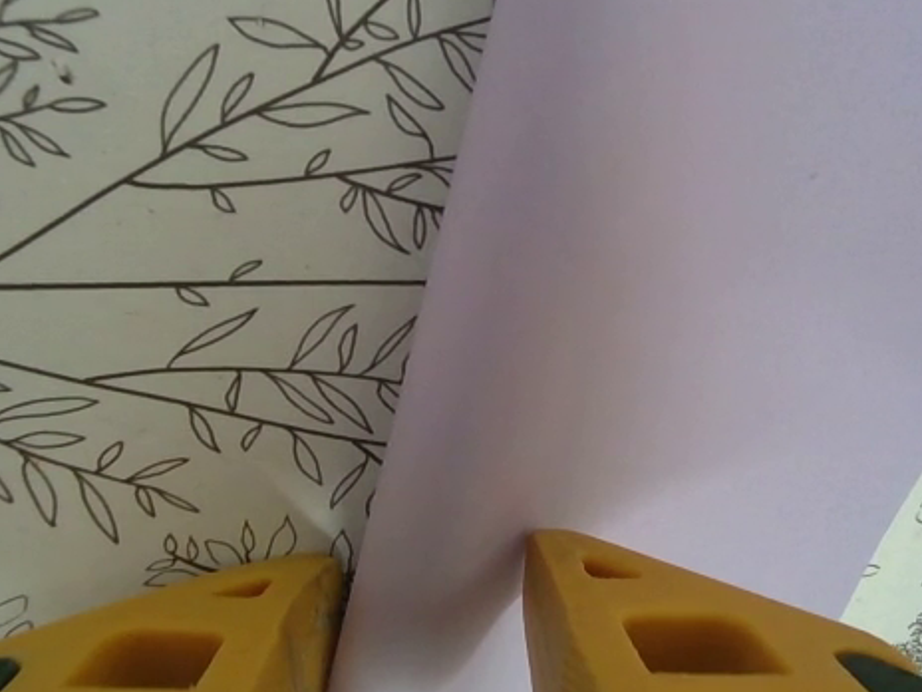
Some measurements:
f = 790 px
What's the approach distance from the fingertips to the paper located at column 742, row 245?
0.4 inches
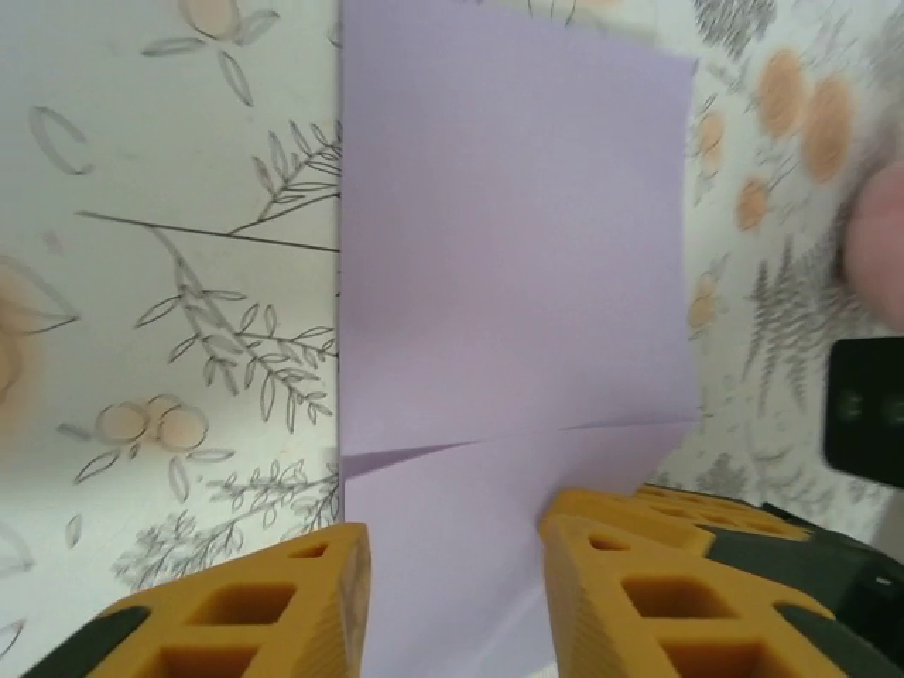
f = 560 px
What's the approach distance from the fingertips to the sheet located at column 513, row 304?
2.7 inches
